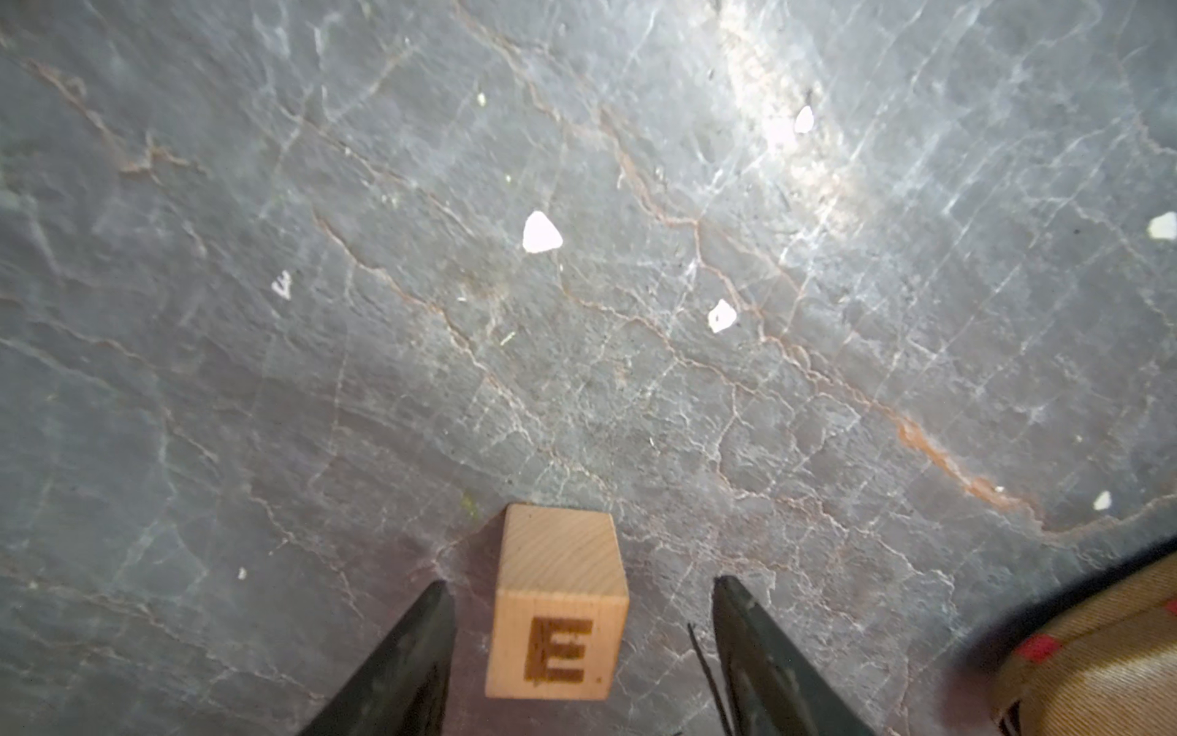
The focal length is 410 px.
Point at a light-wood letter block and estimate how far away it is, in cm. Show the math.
Pixel: (561, 594)
Edges: (495, 599), (626, 613)
Span in pixels = sqrt((626 - 495)^2 + (613 - 599)^2) = 132 px
True span ≈ 3.0 cm
Depth = focal length * true span / span in pixels = 410 * 3.0 / 132 = 9.3 cm
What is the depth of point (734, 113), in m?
0.091
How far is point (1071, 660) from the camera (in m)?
0.123
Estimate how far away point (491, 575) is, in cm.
12.3
